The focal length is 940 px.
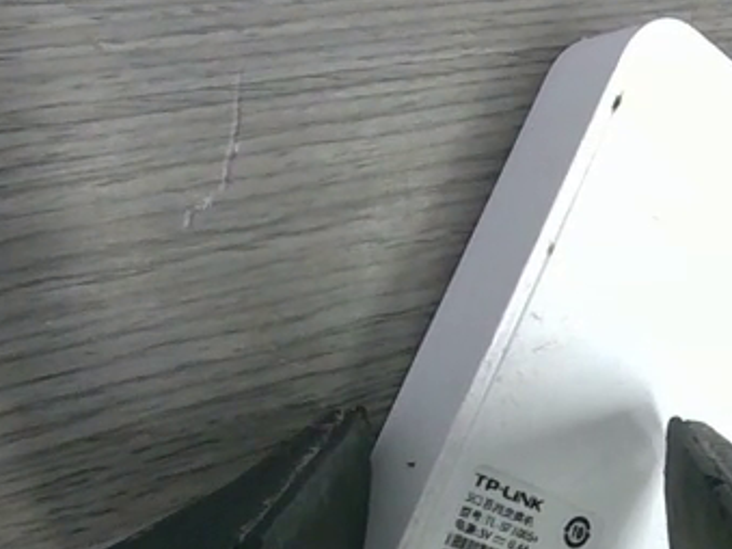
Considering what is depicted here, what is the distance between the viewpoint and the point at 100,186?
0.138 meters

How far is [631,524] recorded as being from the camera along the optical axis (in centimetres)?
14.5

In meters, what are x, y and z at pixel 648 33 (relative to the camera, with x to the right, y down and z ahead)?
(0.044, -0.037, 0.141)

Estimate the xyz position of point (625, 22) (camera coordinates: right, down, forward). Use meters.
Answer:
(0.048, -0.046, 0.167)

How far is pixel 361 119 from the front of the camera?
0.495 ft

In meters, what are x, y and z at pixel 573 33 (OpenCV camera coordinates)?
(0.037, -0.043, 0.164)

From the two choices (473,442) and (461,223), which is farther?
(461,223)

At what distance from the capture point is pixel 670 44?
5.59 inches

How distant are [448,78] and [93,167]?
0.186 ft

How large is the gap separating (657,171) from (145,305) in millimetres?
79

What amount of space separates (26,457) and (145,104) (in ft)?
0.168

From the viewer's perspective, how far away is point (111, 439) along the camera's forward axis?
0.460 ft

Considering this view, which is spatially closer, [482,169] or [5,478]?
[5,478]

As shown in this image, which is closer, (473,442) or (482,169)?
(473,442)

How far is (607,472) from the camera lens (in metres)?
0.143

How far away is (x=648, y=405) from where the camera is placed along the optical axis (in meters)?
0.145

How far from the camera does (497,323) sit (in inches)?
5.37

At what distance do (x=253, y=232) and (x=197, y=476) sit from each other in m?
0.038

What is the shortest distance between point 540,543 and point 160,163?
7.9 centimetres

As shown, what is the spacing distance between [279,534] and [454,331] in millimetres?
58

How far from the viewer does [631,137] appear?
5.54 inches
